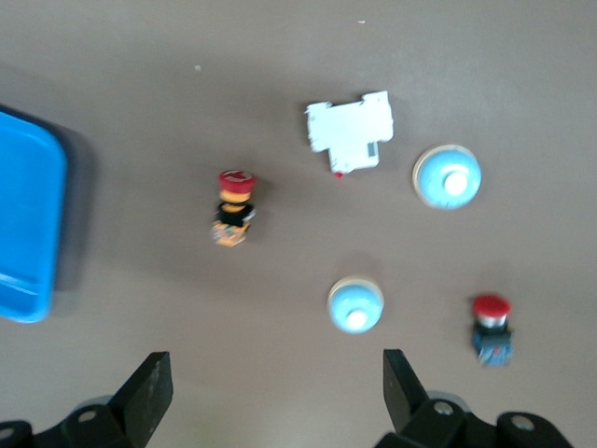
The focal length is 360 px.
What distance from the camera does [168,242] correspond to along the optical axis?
43.6cm

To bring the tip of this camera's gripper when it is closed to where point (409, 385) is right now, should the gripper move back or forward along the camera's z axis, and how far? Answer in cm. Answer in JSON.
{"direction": "back", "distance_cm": 4.5}

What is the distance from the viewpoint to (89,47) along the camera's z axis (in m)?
0.367

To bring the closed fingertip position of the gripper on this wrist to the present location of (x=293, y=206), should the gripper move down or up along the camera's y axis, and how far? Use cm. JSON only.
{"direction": "up", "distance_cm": 8.1}

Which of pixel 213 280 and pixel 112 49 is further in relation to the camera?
pixel 213 280

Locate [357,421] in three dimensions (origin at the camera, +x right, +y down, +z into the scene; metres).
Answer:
(0.080, 0.275, 0.503)

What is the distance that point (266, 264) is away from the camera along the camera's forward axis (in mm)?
433

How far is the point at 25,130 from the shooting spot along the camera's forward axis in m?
0.370

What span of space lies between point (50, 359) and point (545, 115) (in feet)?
2.291

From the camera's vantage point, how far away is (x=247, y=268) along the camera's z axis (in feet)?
1.434

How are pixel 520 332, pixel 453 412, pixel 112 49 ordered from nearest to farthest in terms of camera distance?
pixel 453 412
pixel 112 49
pixel 520 332

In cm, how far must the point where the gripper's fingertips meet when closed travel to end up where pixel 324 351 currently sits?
32.4

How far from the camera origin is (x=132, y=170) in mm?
408

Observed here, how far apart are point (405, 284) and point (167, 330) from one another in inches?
12.43

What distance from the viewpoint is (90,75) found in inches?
14.82

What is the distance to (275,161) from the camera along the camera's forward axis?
1.276 ft

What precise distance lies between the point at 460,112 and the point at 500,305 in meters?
0.215

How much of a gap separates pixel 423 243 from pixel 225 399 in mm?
355

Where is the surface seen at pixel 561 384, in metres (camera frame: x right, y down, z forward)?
(0.325, 0.198, 0.447)

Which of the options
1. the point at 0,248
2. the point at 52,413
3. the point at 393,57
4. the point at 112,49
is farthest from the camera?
the point at 52,413

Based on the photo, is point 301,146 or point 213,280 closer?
point 301,146

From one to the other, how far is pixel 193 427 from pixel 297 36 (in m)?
0.549

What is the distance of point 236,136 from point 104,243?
0.218 meters

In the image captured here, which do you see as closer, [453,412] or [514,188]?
[453,412]

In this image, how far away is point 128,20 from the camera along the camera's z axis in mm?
355

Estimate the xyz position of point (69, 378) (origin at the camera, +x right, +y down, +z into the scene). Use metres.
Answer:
(-0.345, 0.228, 0.533)

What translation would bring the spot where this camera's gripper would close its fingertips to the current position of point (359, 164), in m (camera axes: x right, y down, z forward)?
(0.067, -0.118, 0.183)
